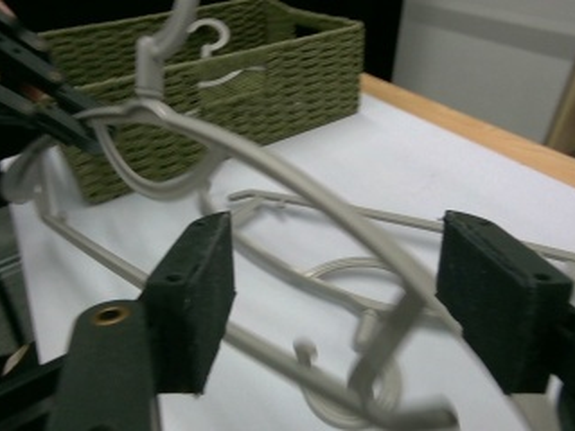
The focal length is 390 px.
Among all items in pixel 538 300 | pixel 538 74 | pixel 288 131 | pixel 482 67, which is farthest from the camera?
pixel 482 67

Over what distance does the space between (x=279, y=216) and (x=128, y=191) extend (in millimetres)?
173

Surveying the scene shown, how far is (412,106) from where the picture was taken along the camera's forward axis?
59.2 cm

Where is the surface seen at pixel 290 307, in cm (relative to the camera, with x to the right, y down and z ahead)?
(0.3, 7.3, 30.6)

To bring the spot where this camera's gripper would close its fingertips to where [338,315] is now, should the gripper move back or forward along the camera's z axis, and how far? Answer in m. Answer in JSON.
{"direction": "forward", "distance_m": 0.185}

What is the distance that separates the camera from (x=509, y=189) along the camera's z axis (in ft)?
1.309

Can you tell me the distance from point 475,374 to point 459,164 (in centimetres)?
26.1

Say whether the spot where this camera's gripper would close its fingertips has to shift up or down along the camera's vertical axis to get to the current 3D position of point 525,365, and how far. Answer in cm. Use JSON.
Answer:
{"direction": "down", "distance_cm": 2.1}

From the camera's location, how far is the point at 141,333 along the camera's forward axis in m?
0.066

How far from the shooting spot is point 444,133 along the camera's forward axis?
19.51 inches

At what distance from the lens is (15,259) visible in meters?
1.377

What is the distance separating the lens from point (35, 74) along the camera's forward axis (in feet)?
0.832

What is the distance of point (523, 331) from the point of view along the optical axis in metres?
0.068

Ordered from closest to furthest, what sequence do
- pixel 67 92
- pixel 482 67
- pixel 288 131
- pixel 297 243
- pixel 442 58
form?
pixel 67 92
pixel 297 243
pixel 288 131
pixel 482 67
pixel 442 58

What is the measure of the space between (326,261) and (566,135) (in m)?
1.449

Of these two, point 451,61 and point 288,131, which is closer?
point 288,131

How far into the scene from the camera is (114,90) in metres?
0.379

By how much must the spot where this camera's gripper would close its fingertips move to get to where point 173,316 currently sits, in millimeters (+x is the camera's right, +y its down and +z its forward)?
(-34, 12, -39)

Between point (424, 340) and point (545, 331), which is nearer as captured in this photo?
point (545, 331)

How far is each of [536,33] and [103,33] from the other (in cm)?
131.3

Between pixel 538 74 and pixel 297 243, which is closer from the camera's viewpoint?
pixel 297 243

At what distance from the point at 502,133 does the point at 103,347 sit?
22.78 inches

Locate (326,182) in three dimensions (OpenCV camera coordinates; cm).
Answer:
(4.4, -3.7, 43.4)

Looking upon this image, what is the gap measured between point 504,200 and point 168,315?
1.310ft

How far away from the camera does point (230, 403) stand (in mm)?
252

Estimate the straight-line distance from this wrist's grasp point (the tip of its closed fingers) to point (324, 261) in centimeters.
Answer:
23.3

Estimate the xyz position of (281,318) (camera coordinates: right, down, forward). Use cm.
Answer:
(-0.4, 7.9, 29.9)
